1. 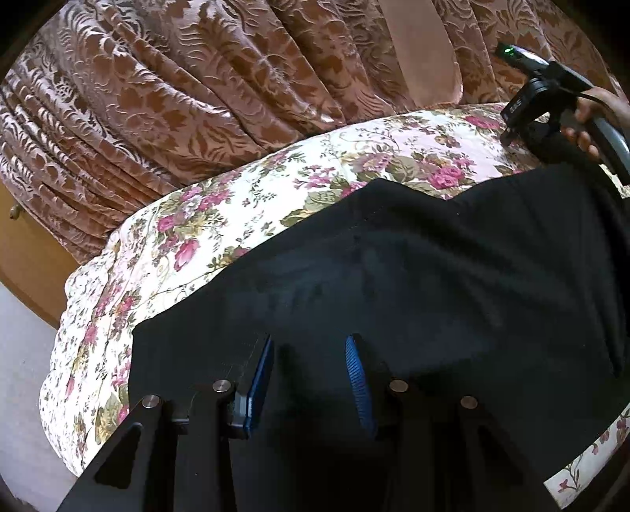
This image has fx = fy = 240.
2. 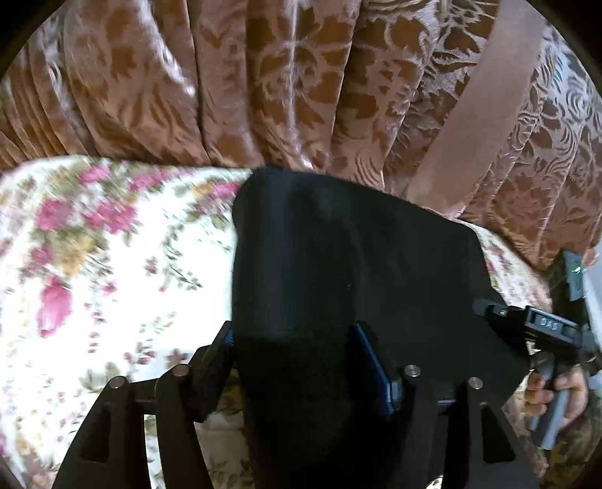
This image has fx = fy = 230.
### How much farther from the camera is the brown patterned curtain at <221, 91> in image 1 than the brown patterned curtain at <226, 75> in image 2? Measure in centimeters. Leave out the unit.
13.5

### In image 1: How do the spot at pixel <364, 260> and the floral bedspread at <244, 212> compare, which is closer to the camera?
spot at pixel <364, 260>

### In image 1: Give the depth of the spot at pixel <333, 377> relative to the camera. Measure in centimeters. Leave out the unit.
12.9

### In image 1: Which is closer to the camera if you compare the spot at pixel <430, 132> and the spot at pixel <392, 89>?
spot at pixel <430, 132>

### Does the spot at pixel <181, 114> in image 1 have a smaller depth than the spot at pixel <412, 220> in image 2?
no

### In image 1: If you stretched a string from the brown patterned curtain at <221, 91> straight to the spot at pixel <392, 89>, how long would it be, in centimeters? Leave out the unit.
34.4

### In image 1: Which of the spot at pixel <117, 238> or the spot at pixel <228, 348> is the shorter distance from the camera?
spot at pixel <228, 348>

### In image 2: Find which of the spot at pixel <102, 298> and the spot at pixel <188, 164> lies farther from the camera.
spot at pixel <188, 164>

